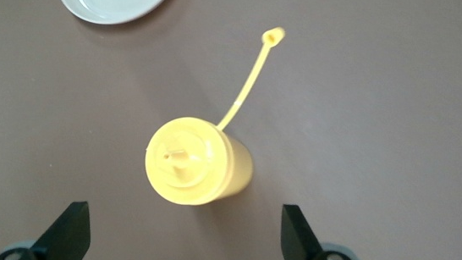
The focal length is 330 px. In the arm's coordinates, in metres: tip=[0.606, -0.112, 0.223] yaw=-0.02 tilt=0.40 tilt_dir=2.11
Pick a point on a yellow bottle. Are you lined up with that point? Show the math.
Yellow bottle: pixel (197, 165)
Going straight down, the gripper lands at: (214, 199)
Gap right in the picture ≈ -0.008 m
Gap up in the picture ≈ 0.024 m
Picture right, in the arm's axes = (cos(yaw), sin(yaw)) = (cos(-0.02), sin(-0.02)) = (1.000, -0.020)
Picture up, in the arm's axes = (-sin(yaw), cos(yaw)) = (0.020, 1.000)
Move = gap right · picture right + gap up · picture up = -0.008 · (1.000, -0.020) + 0.024 · (0.020, 1.000) = (-0.008, 0.024) m
Target = tip + move = (0.606, -0.112) + (-0.008, 0.024) = (0.598, -0.088) m
Distance to move = √((-0.008)² + 0.024²) = 0.025 m
Lined up (within 0.02 m)? 0.025 ≥ 0.02, so no
